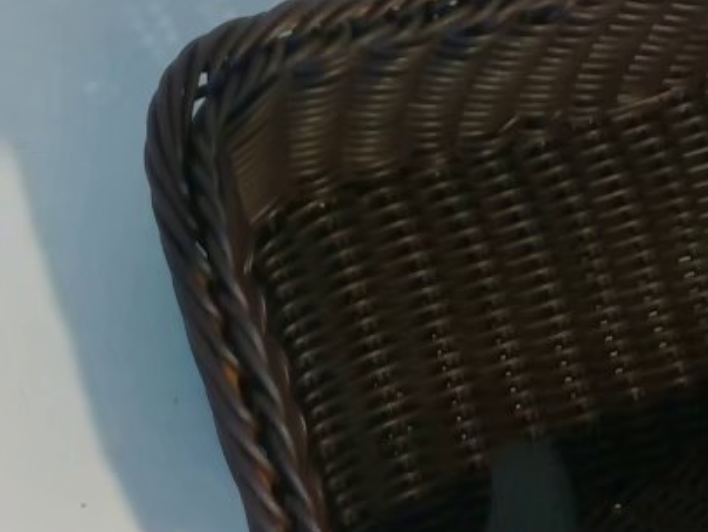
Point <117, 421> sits 17.1 cm from the camera.
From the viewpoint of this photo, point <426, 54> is 15.2 cm away.
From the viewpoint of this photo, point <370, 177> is 17.8 cm away.
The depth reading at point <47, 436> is 16.7 cm.
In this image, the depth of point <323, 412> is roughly 17.7 cm.
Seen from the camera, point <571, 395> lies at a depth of 18.9 cm.
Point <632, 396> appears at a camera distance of 19.2 cm.
